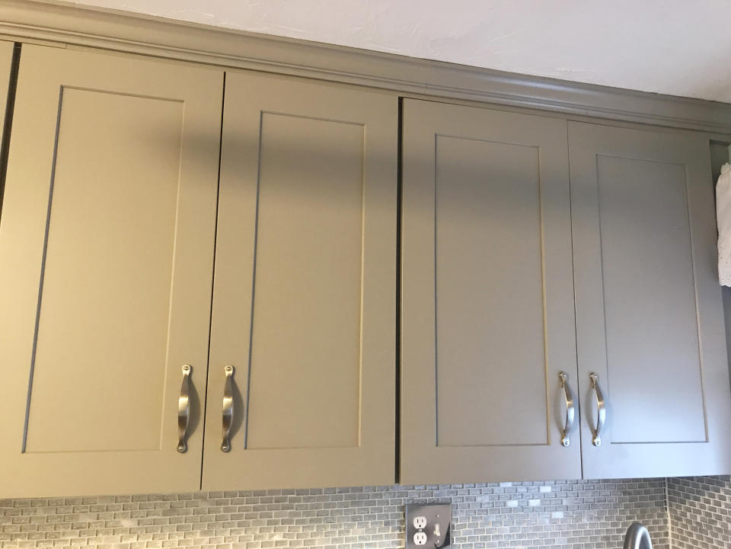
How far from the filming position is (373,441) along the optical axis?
46.1 inches

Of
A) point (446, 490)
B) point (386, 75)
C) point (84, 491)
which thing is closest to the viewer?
point (84, 491)

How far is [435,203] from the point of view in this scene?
1.28 metres

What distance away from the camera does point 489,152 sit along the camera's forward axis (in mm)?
1337

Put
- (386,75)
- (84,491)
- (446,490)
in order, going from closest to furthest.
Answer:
(84,491) < (386,75) < (446,490)

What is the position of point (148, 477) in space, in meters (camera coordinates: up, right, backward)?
(-0.39, -0.41, -1.07)

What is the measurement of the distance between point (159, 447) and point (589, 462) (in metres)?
0.93

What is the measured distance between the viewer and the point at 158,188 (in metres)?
1.15

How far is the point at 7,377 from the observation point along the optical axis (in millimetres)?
1038

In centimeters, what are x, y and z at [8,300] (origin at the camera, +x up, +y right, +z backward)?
(-5, -67, -106)

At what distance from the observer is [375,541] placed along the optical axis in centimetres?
146

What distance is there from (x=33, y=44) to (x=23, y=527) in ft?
3.46

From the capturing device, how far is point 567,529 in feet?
5.18

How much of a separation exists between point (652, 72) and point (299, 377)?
3.54 ft

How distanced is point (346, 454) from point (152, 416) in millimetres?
392

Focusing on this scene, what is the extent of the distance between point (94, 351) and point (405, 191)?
723 mm

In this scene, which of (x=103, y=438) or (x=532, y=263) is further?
(x=532, y=263)

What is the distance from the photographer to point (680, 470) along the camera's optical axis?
4.34 feet

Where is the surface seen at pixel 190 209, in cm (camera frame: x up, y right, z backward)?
(13, -36, -115)

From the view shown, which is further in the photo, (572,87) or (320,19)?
(572,87)

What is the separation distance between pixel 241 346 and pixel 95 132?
526 millimetres

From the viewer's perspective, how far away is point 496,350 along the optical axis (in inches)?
49.9
